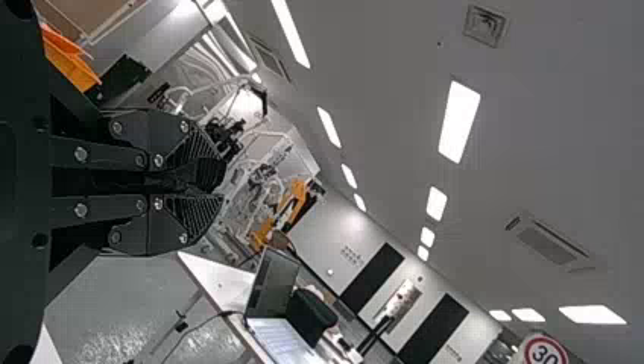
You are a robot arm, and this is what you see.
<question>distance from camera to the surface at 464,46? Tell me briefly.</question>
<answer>Close to 2.41 meters.</answer>
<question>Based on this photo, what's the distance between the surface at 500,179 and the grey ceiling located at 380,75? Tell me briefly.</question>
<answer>About 1.66 meters, straight-line.</answer>
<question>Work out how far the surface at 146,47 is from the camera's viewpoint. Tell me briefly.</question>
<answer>4.83 meters or so.</answer>
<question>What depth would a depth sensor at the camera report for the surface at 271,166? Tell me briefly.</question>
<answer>4.40 meters.</answer>
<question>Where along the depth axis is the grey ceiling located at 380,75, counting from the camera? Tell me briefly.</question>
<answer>Roughly 3.54 meters.</answer>
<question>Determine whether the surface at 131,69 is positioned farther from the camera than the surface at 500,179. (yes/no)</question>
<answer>Yes</answer>
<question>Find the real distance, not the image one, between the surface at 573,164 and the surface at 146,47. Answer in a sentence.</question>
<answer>I get 5.43 meters.</answer>
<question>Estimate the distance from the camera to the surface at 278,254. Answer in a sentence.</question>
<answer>I'd say 1.16 meters.</answer>
